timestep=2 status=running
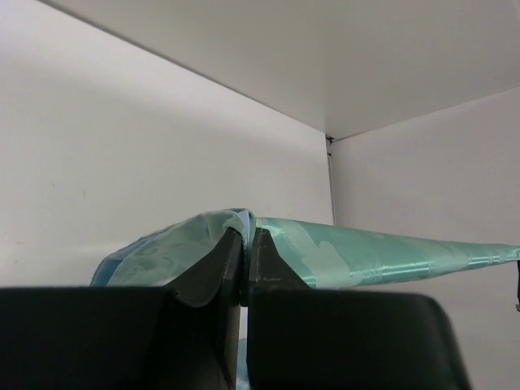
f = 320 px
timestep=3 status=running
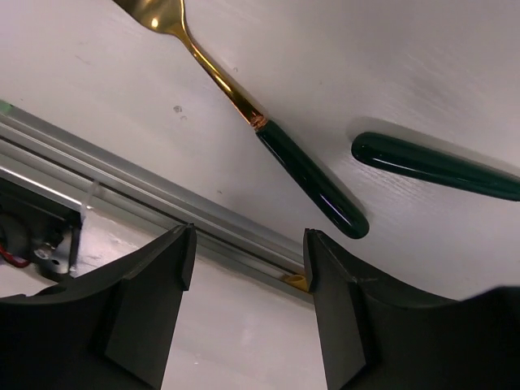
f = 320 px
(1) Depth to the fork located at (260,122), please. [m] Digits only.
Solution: 0.146
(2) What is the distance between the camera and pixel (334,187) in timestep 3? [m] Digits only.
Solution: 0.164
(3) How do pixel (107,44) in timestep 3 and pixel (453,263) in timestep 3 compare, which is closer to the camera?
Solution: pixel (107,44) in timestep 3
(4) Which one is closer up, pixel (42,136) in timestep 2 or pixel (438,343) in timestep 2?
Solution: pixel (438,343) in timestep 2
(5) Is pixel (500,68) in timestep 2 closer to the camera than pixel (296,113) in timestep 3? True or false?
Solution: False.
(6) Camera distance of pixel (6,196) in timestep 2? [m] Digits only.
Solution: 0.445
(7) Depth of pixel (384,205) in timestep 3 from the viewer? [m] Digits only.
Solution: 0.169
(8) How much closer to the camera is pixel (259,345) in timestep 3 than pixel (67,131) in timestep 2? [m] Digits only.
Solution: 0.236
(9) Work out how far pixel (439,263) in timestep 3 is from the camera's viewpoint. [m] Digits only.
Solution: 0.188
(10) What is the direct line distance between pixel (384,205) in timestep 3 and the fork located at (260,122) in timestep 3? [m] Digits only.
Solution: 0.079
